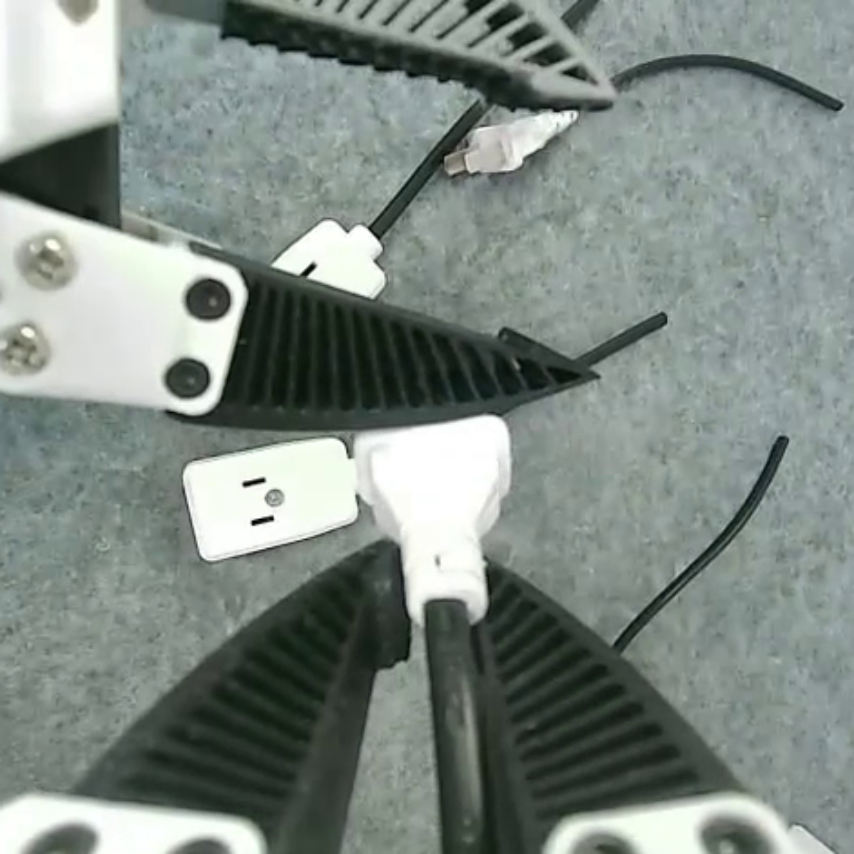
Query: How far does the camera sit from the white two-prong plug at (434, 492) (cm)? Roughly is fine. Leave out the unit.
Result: 13
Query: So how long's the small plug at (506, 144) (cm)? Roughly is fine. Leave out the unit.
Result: 5
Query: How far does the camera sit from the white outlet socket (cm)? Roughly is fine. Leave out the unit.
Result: 25
